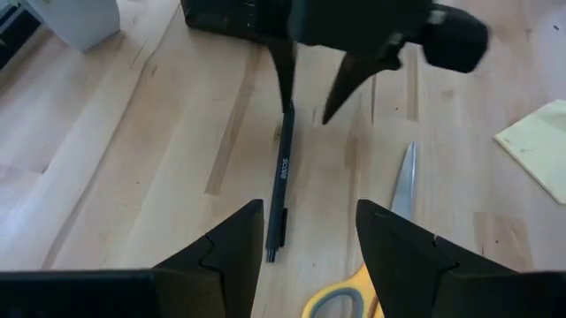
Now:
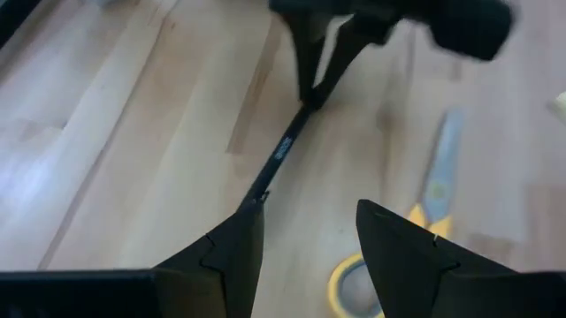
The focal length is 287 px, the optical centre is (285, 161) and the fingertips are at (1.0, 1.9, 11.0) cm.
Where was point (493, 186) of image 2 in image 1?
[449, 214]
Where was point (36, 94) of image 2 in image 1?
[16, 139]
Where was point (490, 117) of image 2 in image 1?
[445, 150]
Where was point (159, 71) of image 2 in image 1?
[139, 116]
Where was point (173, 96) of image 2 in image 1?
[153, 141]
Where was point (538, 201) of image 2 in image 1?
[486, 228]
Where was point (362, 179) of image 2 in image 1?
[332, 214]
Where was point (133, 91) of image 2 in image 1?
[115, 135]
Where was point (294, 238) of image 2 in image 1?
[270, 274]
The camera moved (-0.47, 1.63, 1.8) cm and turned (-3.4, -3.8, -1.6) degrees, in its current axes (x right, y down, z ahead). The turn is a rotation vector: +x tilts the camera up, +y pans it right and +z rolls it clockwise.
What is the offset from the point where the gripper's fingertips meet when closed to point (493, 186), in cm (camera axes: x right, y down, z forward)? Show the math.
Same point in image 1: (449, 214)
Lens distortion: small, but the parallax is too slight for a reliable depth
Estimated depth ≈ 20.8 cm
Right of the camera ≈ 15.3 cm
Down from the camera ≈ 1.8 cm
From the fingertips = (right, down, depth) - fingertips = (15.3, 1.8, 20.8) - (1.0, 1.9, 11.0) = (14.3, -0.1, 9.8) cm
Between the fingers? no
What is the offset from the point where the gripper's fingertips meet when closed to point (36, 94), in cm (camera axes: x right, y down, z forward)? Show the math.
Same point in image 1: (16, 139)
Lens distortion: small
With the camera's turn undone = (16, 139) rotated by (3.4, 3.8, 1.6) degrees = (49, 117)
Shift in y = 117 - 94 = 23 px
Pixels from centre = 117 - 161 = -44 px
Depth = (focal length × move down - pixels from centre × move ahead) / shift = (287 × 1.63 - (-44) × 1.8) / 23 = (467.81 - (-79.2)) / 23 = 547.01 / 23 = 23.8 cm
Right of the camera ≈ -20.9 cm
Down from the camera ≈ -5.6 cm
From the fingertips = (right, down, depth) - fingertips = (-20.9, -5.6, 23.8) - (1.0, 1.9, 11.0) = (-21.9, -7.5, 12.8) cm
Between the fingers? no
